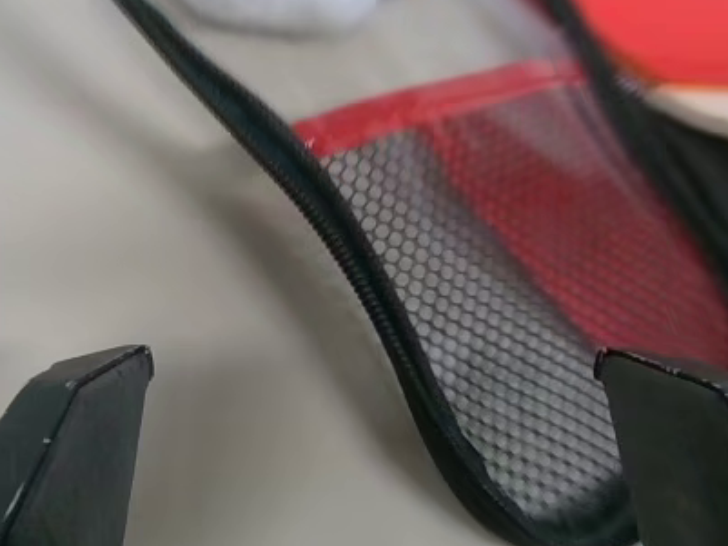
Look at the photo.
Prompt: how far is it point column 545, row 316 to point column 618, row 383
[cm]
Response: 8.0cm

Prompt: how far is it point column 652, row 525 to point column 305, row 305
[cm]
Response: 9.7cm

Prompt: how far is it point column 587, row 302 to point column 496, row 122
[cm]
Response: 5.6cm

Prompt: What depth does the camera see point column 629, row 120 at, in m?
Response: 0.227m

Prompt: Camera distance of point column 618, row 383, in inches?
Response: 4.0in

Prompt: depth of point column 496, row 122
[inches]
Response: 8.1in

